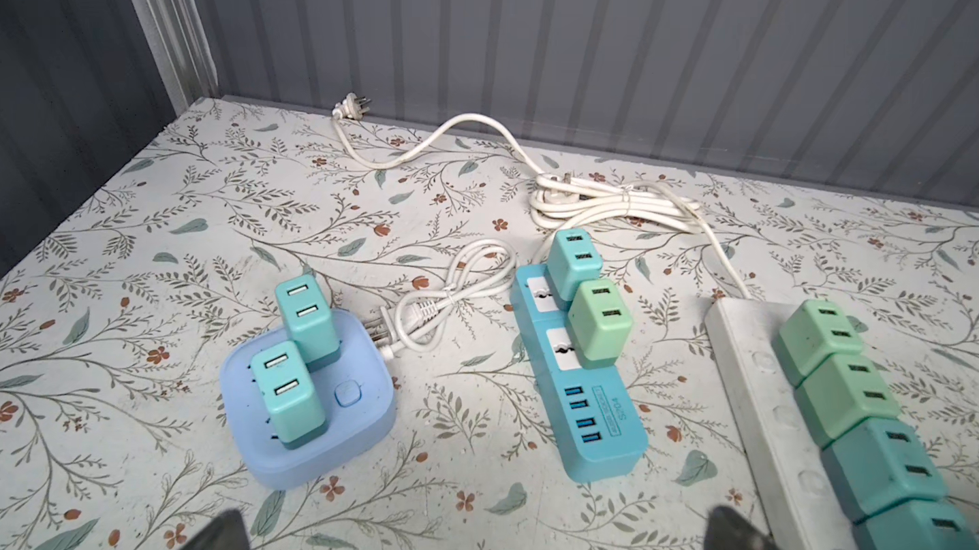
<question>Given that the white power strip won't move, must the plug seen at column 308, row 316 go left or right to reach it?</question>
<answer>right</answer>
<question>Imagine someone sliding the light blue cube socket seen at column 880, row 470 over to the plug. Right or left, in the image?</question>
<answer>left</answer>
<question>fingertips past the plug after moving the gripper 12 cm forward?</question>
<answer>nope</answer>
<question>In the camera image, is the white power strip up or down from the plug?</question>
<answer>down</answer>
